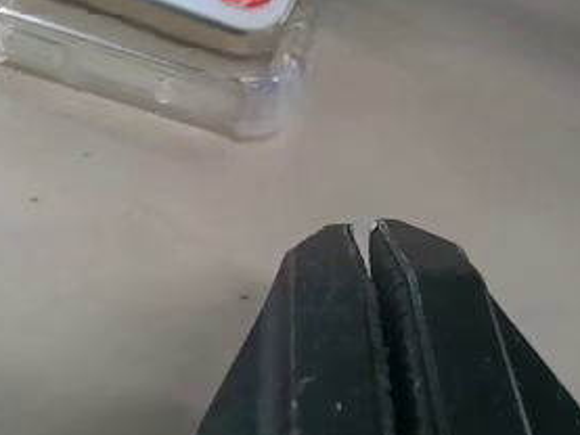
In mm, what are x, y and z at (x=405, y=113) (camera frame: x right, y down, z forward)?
(21, -19, 153)

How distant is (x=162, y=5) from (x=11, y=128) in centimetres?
3.4

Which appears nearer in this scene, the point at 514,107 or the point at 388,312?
the point at 388,312

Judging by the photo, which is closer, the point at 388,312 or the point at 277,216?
the point at 388,312

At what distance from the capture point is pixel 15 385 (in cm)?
10.4

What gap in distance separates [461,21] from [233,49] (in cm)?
5.5

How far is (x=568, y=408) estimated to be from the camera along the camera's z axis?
0.065 meters

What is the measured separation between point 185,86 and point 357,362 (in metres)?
0.084

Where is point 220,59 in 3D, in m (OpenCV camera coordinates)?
(-0.012, -0.028, 0.145)

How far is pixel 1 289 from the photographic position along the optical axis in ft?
0.366

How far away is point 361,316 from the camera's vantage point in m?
0.073

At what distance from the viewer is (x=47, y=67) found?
138 mm

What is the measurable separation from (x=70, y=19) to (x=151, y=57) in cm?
1.6

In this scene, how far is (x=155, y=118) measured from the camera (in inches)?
5.45

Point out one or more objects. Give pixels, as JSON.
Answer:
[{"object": "clear plastic phone case", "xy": [112, 59]}]

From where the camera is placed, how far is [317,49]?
15.8 centimetres

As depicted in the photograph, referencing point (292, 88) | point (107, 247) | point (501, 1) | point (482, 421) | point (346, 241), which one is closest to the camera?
point (482, 421)

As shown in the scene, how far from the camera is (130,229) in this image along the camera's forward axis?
0.123 metres
